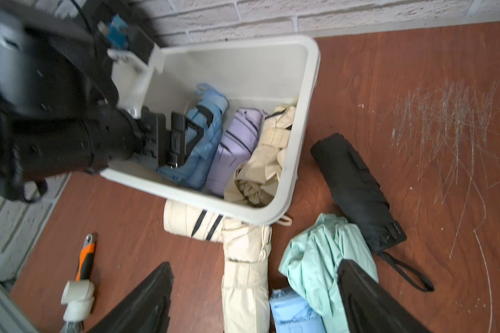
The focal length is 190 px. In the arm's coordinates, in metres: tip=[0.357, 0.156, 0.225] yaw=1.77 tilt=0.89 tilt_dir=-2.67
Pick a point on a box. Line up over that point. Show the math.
Box: pixel (315, 69)
Spot straight below the gripper: (297, 258)
Gap right in the picture ≈ 0.042 m
Gap up in the picture ≈ 0.183 m
Picture right, in the arm's axes = (cos(yaw), sin(yaw)) = (cos(1.77), sin(1.77)) = (-0.198, 0.980)
Picture up, in the arm's axes = (-sin(yaw), cos(yaw)) = (-0.980, -0.198)
Move = gap right × picture right + gap up × picture up = 0.042 × (-0.198, 0.980) + 0.183 × (-0.980, -0.198) = (-0.188, 0.005) m
Target = tip + move = (0.357, 0.156) + (-0.188, 0.005) = (0.169, 0.161) m
Length of the move = √((-0.188)² + 0.005²) = 0.188 m
Lined up before moving (within 0.02 m)? 0.188 ≥ 0.02, so no
